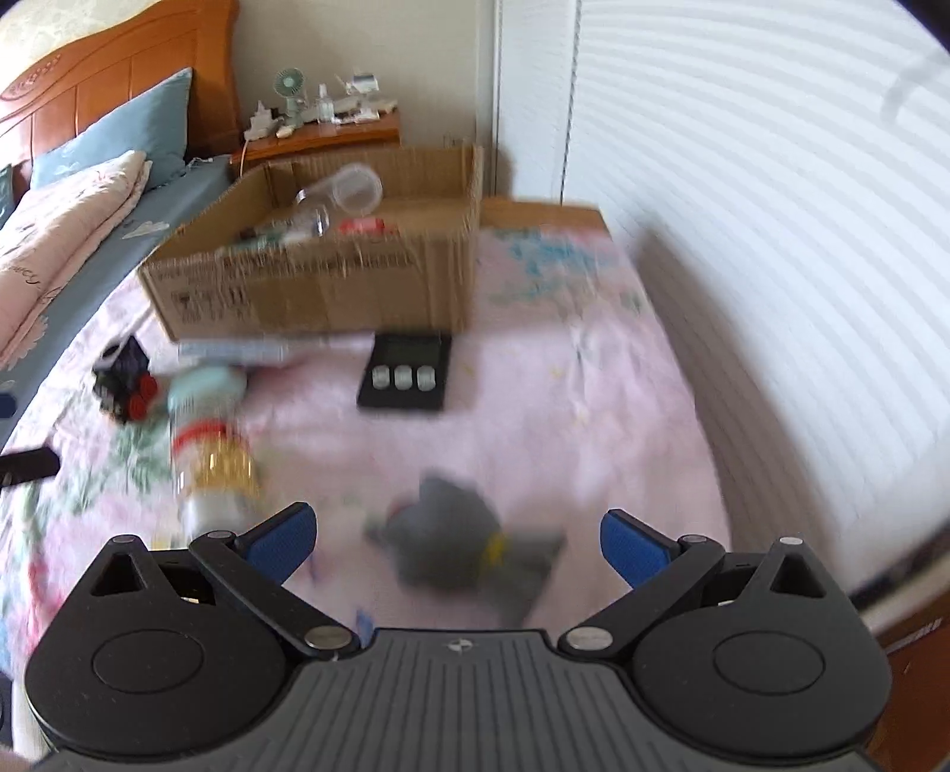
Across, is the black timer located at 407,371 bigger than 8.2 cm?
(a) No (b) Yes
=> a
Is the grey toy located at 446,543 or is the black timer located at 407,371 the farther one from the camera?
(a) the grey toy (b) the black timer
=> b
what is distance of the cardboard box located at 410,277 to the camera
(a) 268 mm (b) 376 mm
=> a
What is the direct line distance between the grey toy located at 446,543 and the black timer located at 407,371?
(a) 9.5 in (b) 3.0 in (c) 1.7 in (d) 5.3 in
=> d
